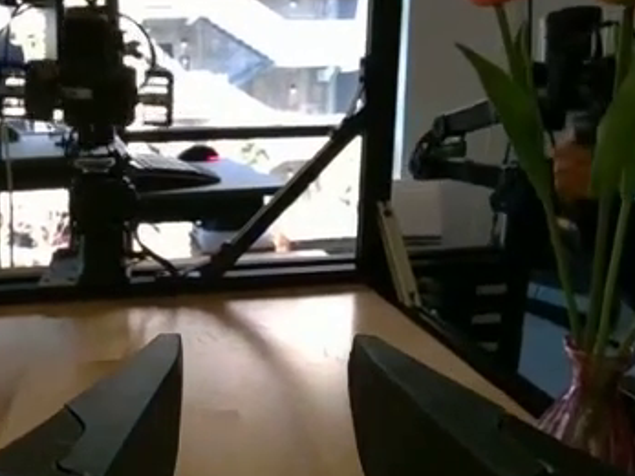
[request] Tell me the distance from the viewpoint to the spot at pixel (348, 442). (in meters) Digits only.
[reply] 0.453
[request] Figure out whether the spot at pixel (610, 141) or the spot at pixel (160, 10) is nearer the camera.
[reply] spot at pixel (610, 141)
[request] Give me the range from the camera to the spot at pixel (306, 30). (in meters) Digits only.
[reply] 3.471
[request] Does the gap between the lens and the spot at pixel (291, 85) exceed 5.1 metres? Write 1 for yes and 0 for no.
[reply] 0
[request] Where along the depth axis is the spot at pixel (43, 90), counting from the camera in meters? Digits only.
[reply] 0.537
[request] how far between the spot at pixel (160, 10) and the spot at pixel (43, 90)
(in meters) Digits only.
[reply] 2.969
